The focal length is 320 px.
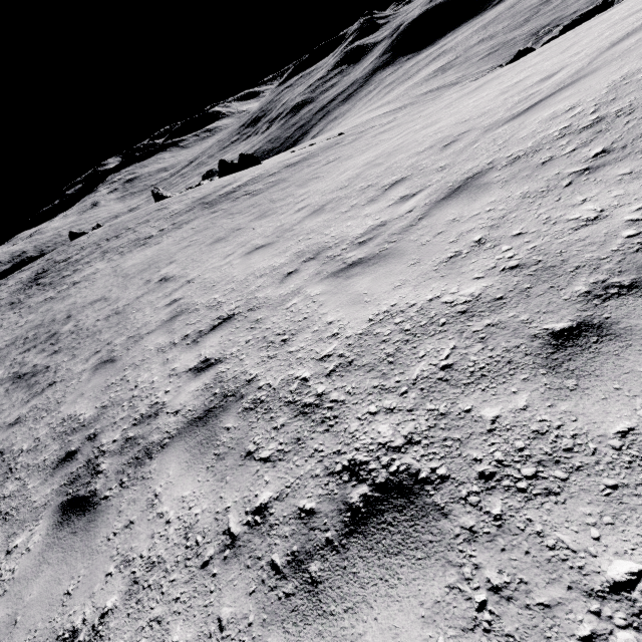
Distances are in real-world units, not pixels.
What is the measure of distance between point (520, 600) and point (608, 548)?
36 cm

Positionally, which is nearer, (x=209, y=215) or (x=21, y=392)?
(x=21, y=392)

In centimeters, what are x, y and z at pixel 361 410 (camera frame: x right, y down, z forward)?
(28, 62, 223)

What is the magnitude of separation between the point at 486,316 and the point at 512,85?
776 centimetres

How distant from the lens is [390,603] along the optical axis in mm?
1371

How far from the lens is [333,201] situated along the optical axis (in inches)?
300

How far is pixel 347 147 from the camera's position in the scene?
47.7 feet

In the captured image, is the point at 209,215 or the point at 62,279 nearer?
the point at 209,215

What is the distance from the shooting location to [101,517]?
9.98ft

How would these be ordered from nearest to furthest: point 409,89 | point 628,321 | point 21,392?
1. point 628,321
2. point 21,392
3. point 409,89

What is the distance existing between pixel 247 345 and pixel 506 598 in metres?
3.45

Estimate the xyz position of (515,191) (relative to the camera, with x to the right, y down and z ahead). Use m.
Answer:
(2.02, -1.35, 3.35)

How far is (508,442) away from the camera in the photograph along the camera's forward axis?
1566mm

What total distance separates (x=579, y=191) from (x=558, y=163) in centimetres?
74

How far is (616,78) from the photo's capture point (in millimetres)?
3812

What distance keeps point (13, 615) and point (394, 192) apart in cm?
696

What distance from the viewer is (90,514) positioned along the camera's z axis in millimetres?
3186

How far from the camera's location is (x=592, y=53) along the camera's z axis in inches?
219

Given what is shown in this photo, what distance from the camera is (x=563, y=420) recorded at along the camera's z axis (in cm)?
150

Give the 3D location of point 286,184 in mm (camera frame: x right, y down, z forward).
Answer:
(-1539, -6089, 14273)

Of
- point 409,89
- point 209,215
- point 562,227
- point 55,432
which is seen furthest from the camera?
point 409,89

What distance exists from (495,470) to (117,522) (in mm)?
3138

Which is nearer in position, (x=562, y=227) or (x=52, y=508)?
(x=562, y=227)
